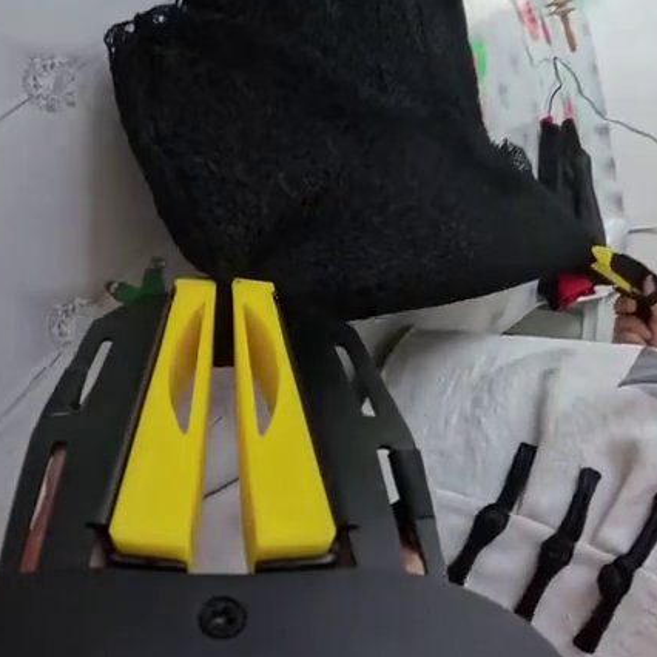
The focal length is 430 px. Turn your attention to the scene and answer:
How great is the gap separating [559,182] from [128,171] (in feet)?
2.506

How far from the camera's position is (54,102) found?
176mm

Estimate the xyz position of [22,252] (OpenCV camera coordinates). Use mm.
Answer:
(-153, -37, 179)

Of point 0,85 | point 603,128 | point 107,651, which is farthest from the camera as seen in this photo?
point 603,128

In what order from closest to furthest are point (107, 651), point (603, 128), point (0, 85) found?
point (107, 651)
point (0, 85)
point (603, 128)

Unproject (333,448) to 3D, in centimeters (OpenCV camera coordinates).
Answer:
(0.2, 2.2, 8.1)

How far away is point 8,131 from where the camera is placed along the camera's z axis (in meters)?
0.162

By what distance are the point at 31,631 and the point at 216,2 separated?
0.307 m

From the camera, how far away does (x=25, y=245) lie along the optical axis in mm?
180

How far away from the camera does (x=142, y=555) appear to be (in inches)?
2.36

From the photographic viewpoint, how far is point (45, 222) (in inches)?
7.32

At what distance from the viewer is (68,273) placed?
0.200 meters

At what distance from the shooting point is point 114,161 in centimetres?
20.8

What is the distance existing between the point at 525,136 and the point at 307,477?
30.94 inches

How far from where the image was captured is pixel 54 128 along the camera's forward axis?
0.179 meters

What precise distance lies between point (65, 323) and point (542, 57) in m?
1.037

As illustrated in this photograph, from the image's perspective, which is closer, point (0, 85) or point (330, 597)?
point (330, 597)

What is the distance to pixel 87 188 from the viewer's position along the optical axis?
200mm

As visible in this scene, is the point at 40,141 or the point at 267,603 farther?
the point at 40,141

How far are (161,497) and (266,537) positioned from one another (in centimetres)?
1.8

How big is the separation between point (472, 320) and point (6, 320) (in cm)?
51.9

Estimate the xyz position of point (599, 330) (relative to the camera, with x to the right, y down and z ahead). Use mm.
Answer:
(815, 24, 1192)

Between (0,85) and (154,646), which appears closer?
(154,646)
